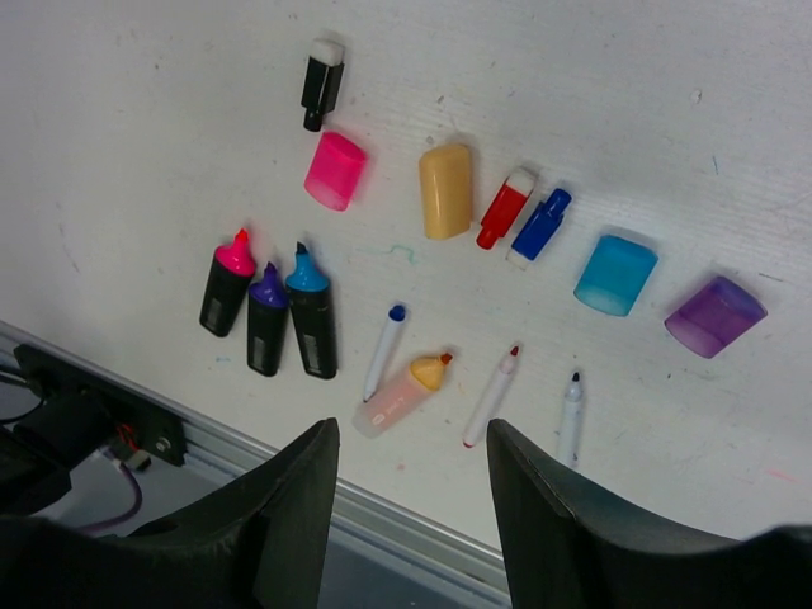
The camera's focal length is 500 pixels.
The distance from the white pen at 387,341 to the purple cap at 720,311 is 6.8 in.
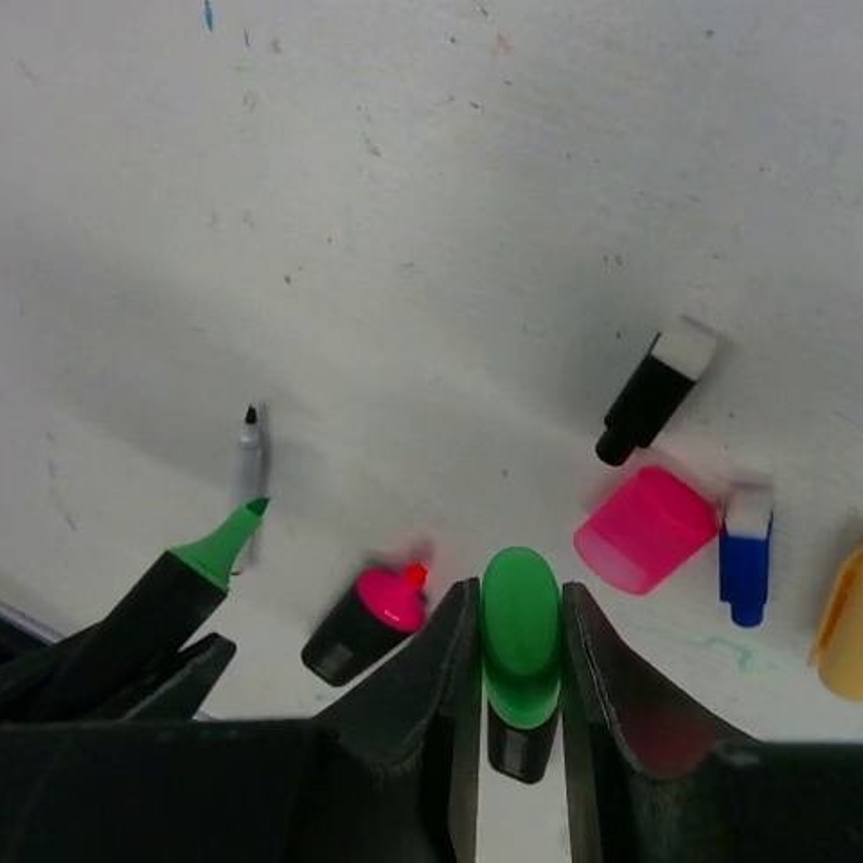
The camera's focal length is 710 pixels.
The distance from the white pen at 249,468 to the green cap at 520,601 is 5.9 in.
